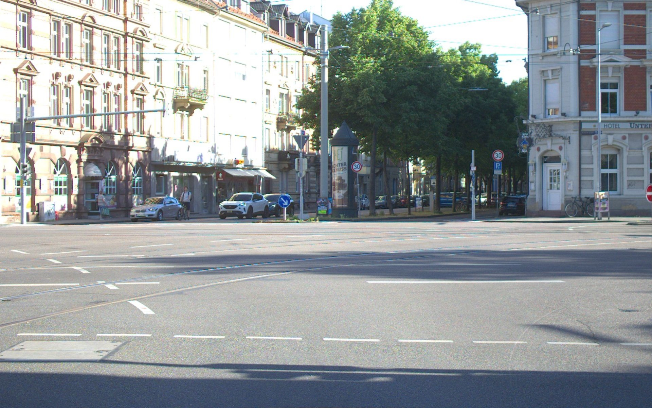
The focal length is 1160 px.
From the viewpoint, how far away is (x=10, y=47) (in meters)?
59.1

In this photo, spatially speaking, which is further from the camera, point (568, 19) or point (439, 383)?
point (568, 19)

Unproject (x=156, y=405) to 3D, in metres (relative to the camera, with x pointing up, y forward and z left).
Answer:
(-1.37, 7.83, 1.13)

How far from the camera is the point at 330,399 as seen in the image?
26.5ft

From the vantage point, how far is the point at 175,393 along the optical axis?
818 cm

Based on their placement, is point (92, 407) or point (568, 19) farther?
point (568, 19)

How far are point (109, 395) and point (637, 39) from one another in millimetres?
53098

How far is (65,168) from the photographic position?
6506cm

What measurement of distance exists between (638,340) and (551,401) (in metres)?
3.30

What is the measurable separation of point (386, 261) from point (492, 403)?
42.2 feet

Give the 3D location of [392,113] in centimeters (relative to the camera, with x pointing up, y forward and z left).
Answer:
(505, 6854, -401)

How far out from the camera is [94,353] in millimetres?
9794

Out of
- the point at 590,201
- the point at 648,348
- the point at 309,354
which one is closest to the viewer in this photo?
the point at 309,354

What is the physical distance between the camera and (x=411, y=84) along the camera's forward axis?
68345mm

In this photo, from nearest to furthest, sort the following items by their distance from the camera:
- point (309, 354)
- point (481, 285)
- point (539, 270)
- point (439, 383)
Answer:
point (439, 383)
point (309, 354)
point (481, 285)
point (539, 270)

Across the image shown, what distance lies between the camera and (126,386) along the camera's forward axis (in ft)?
27.4

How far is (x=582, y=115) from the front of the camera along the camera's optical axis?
2259 inches

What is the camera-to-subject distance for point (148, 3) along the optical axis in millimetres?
74855

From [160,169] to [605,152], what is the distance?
3123 cm

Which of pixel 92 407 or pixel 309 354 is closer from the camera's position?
pixel 92 407

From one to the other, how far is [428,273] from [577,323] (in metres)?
6.32

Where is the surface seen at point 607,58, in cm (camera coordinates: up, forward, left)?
(686, 5716, -1391)

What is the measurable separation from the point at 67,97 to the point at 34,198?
9538mm
